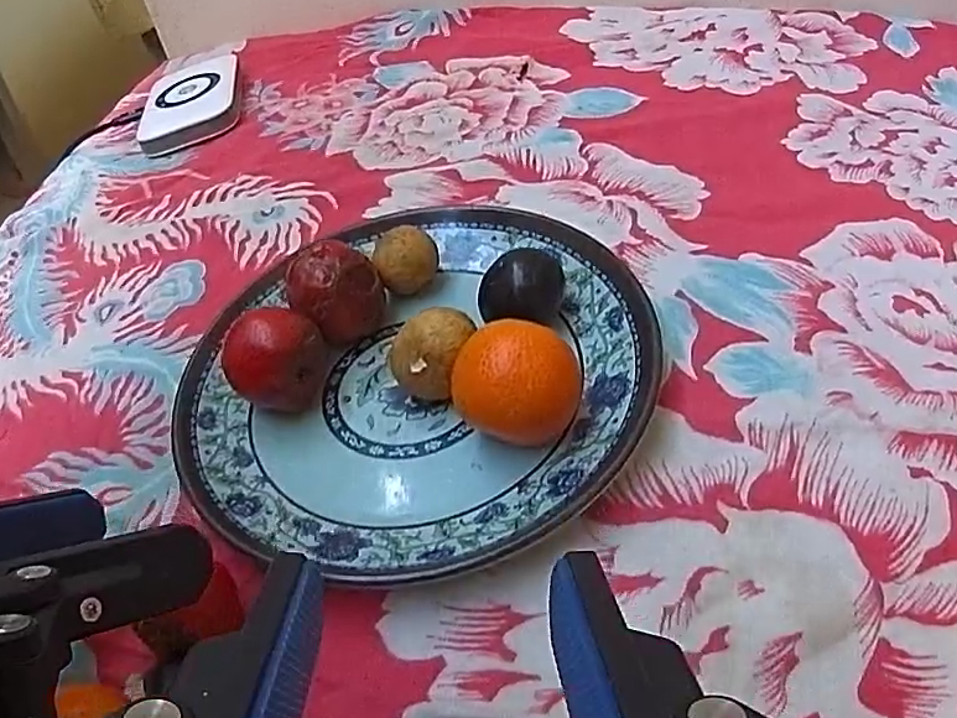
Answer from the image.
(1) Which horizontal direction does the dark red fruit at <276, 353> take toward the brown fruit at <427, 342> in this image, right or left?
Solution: Right
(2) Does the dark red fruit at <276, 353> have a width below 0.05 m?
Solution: Yes
